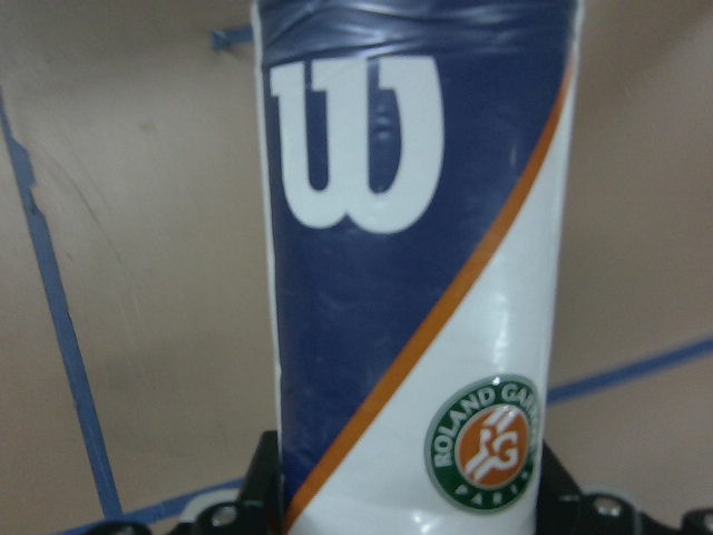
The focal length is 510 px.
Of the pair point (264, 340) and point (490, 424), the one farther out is point (264, 340).
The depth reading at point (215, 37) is 11.7 inches.
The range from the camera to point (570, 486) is 4.7 inches.
